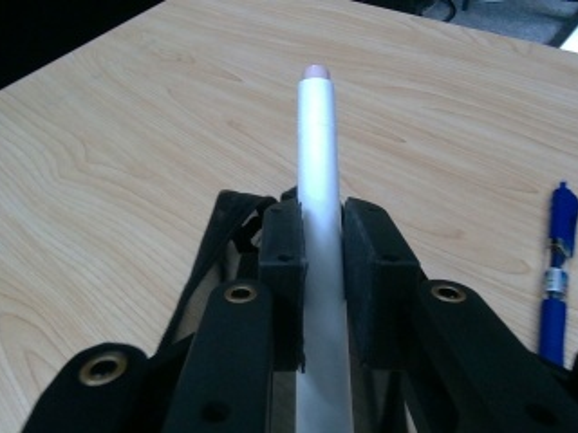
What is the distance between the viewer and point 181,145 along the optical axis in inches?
13.32

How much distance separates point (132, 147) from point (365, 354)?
1.057ft

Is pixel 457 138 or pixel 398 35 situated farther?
pixel 398 35

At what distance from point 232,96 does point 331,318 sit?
32.9 cm

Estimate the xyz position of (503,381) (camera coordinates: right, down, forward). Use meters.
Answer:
(0.027, 0.021, 0.050)

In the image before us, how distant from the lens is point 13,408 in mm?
213

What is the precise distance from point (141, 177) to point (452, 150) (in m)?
0.246

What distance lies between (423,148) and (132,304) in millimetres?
238

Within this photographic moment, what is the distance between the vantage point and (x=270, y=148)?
0.323m

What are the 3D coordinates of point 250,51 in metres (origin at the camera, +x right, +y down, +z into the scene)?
(-0.042, -0.180, 0.426)

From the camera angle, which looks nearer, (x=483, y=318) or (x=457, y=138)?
(x=483, y=318)

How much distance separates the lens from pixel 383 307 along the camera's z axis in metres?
0.072

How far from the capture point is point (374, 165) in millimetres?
300

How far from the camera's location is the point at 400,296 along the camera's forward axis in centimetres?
7.1

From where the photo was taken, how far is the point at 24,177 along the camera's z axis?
0.335 metres

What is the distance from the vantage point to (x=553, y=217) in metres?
0.245

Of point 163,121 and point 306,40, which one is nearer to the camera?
point 163,121

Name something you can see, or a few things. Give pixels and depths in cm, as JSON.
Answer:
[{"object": "white pen", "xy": [318, 154], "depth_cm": 10.0}, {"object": "blue pen", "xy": [559, 262], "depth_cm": 22.5}]
